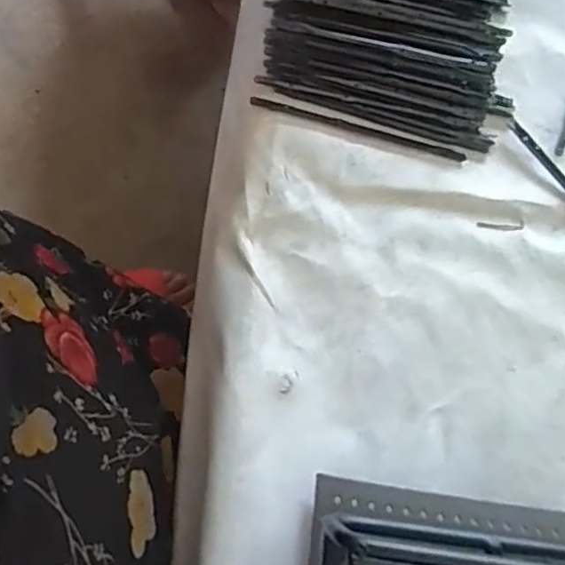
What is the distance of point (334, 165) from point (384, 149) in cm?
3.3

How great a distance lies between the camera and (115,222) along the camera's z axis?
2.806 ft

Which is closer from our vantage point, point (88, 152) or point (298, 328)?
point (298, 328)

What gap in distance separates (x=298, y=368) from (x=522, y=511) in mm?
131

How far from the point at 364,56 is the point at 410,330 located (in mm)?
164

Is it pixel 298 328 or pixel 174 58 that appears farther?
pixel 174 58

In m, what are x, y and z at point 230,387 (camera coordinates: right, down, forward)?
(-0.030, 0.057, 0.376)

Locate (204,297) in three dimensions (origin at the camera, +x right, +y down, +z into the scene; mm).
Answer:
(-48, 8, 402)

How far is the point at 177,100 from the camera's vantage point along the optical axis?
0.89 m

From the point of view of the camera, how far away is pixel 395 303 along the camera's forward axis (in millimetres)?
401

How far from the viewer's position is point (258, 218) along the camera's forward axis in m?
0.39

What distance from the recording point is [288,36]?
38.3cm

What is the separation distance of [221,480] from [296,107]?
21.9 centimetres

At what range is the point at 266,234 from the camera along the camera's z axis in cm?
39.2

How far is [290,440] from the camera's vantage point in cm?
37.4

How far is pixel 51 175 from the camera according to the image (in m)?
0.86

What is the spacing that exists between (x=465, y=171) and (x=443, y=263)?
5.9 cm

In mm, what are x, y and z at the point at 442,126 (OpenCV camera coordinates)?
(96, -96, 406)

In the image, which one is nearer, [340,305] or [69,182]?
[340,305]

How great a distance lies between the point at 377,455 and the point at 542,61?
0.863 ft

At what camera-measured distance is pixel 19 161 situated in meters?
0.86
